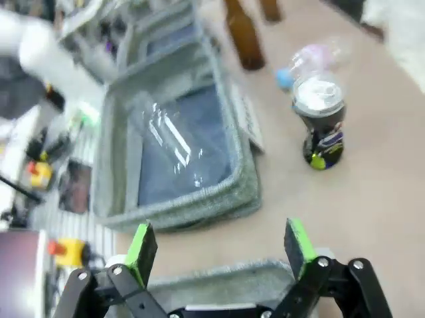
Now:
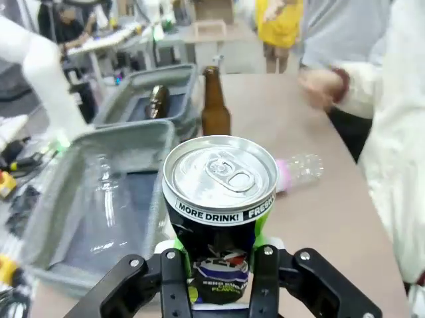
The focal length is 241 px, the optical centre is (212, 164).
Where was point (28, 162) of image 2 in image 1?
[57, 144]
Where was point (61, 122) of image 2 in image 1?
[78, 94]
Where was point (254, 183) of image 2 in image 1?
moved
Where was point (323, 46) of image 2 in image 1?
out of view
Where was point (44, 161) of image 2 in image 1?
[72, 137]
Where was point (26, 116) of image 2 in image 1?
[38, 106]
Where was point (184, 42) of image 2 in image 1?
out of view
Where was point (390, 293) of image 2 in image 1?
out of view
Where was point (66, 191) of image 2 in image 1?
[116, 139]
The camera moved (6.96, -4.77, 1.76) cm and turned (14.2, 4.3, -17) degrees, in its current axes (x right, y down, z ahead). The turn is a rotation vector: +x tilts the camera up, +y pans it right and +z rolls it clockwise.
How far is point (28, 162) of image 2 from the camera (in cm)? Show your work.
In image 1: (57, 144)
Lens distortion: too large to triangulate
Depth by eye ≈ 65.4 cm
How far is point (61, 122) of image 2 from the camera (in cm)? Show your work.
In image 1: (78, 94)
Lens distortion: too large to triangulate
Depth by eye ≈ 67.2 cm
